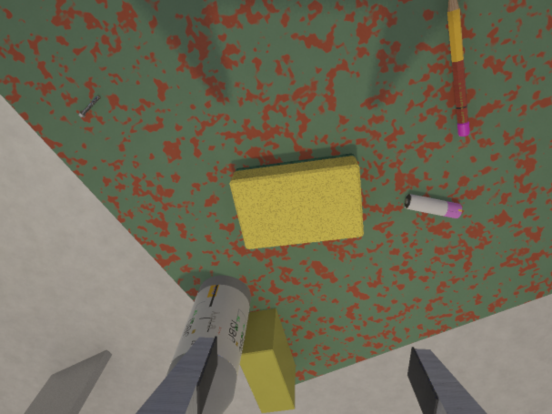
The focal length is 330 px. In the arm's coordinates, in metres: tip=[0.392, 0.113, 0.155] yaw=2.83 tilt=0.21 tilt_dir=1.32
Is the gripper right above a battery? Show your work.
Battery: at (433, 206)
Going straight down, the gripper lands at: (305, 186)
Gap right in the picture ≈ 0.120 m
Gap up in the picture ≈ -0.022 m
Picture right, in the arm's axes = (cos(yaw), sin(yaw)) = (cos(2.83), sin(2.83)) = (-0.952, 0.307)
Picture up, in the arm's axes = (-sin(yaw), cos(yaw)) = (-0.307, -0.952)
Move = gap right · picture right + gap up · picture up = 0.120 · (-0.952, 0.307) + (-0.022) · (-0.307, -0.952) = (-0.107, 0.058) m
Target = tip + move = (0.392, 0.113) + (-0.107, 0.058) = (0.285, 0.171) m
Length of the move = √((-0.107)² + 0.058²) = 0.122 m
Lined up (within 0.02 m)? 0.122 ≥ 0.02, so no
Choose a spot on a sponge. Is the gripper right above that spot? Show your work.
Sponge: at (298, 201)
Going straight down, the gripper lands at: (305, 186)
Gap right in the picture ≈ -0.005 m
Gap up in the picture ≈ -0.014 m
Picture right, in the arm's axes = (cos(yaw), sin(yaw)) = (cos(2.83), sin(2.83)) = (-0.952, 0.307)
Picture up, in the arm's axes = (-sin(yaw), cos(yaw)) = (-0.307, -0.952)
Move = gap right · picture right + gap up · picture up = -0.005 · (-0.952, 0.307) + (-0.014) · (-0.307, -0.952) = (0.009, 0.012) m
Target = tip + move = (0.392, 0.113) + (0.009, 0.012) = (0.401, 0.125) m
Length of the move = √(0.009² + 0.012²) = 0.015 m
Lined up (within 0.02 m)? 0.015 < 0.02, so yes
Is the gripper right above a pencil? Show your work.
Pencil: at (457, 63)
Going straight down, the gripper lands at: (305, 186)
Gap right in the picture ≈ 0.113 m
Gap up in the picture ≈ 0.099 m
Picture right, in the arm's axes = (cos(yaw), sin(yaw)) = (cos(2.83), sin(2.83)) = (-0.952, 0.307)
Picture up, in the arm's axes = (-sin(yaw), cos(yaw)) = (-0.307, -0.952)
Move = gap right · picture right + gap up · picture up = 0.113 · (-0.952, 0.307) + 0.099 · (-0.307, -0.952) = (-0.138, -0.060) m
Target = tip + move = (0.392, 0.113) + (-0.138, -0.060) = (0.254, 0.053) m
Length of the move = √((-0.138)² + (-0.060)²) = 0.150 m
Lined up (within 0.02 m)? 0.150 ≥ 0.02, so no
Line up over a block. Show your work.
Block: at (268, 362)
Going straight down, the gripper lands at: (305, 186)
Gap right in the picture ≈ -0.029 m
Gap up in the picture ≈ -0.188 m
Picture right, in the arm's axes = (cos(yaw), sin(yaw)) = (cos(2.83), sin(2.83)) = (-0.952, 0.307)
Picture up, in the arm's axes = (-sin(yaw), cos(yaw)) = (-0.307, -0.952)
Move = gap right · picture right + gap up · picture up = -0.029 · (-0.952, 0.307) + (-0.188) · (-0.307, -0.952) = (0.085, 0.170) m
Target = tip + move = (0.392, 0.113) + (0.085, 0.170) = (0.477, 0.283) m
Length of the move = √(0.085² + 0.170²) = 0.190 m
Lined up already (within 0.02 m)? 0.190 ≥ 0.02, so no
